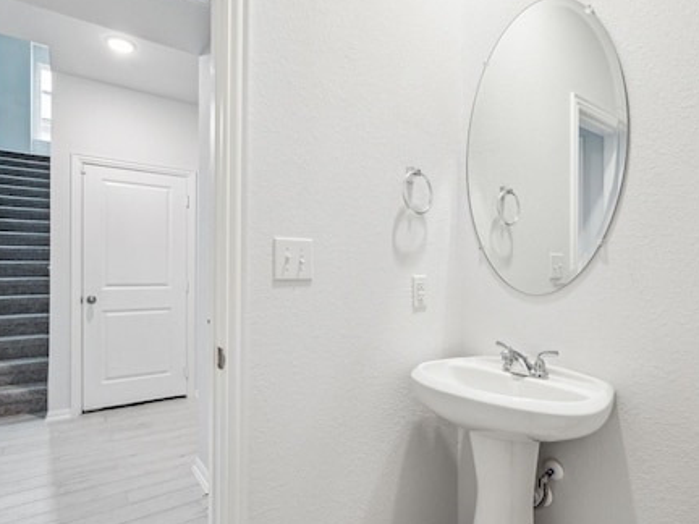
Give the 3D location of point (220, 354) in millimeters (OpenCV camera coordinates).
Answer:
(-341, 248, 1111)

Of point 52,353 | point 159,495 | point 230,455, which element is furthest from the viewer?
point 52,353

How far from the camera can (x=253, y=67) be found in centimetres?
112

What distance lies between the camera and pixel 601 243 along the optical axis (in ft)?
3.92

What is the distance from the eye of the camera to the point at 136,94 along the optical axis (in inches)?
138

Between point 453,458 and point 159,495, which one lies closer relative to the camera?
point 453,458

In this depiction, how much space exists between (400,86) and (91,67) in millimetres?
2762

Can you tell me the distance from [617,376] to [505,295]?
0.40m

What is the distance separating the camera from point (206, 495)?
6.85 feet

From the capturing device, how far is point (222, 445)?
1.08 meters

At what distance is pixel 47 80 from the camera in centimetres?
663

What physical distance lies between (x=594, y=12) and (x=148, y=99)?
337 centimetres

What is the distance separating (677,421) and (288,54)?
4.47 feet

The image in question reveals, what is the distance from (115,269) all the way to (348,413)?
2.85 meters

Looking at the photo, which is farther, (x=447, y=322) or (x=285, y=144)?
(x=447, y=322)

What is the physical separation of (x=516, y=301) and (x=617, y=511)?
633mm

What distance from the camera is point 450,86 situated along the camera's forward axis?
1.57 meters

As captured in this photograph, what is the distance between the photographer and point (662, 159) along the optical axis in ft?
3.56

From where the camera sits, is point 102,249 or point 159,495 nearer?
point 159,495

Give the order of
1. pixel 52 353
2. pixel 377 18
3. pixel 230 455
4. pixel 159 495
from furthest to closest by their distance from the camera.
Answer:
1. pixel 52 353
2. pixel 159 495
3. pixel 377 18
4. pixel 230 455

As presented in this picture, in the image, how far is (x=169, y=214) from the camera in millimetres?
3678

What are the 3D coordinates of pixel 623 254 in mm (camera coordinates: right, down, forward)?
(732, -17, 1148)

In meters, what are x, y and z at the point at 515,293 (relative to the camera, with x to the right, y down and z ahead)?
(0.55, 0.11, 1.41)
